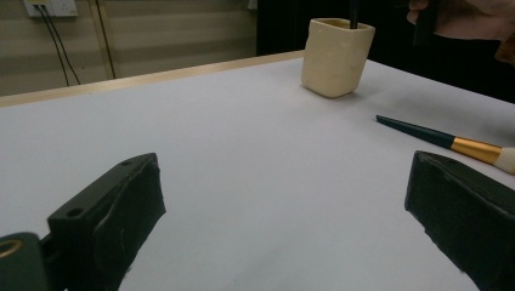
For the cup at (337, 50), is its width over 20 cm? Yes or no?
No
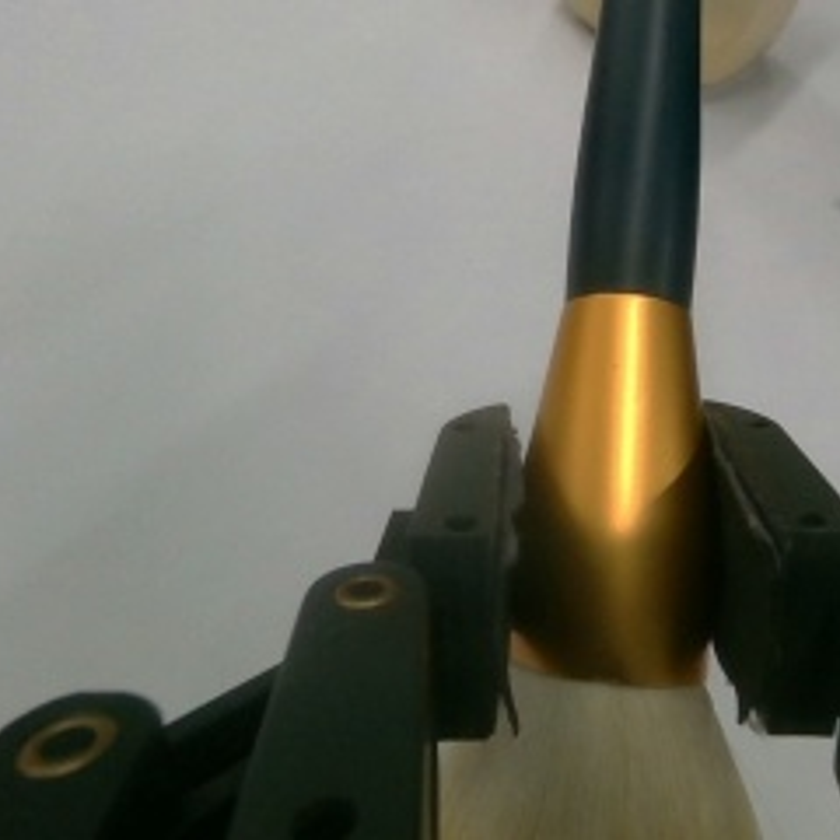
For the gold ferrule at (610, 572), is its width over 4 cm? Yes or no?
No
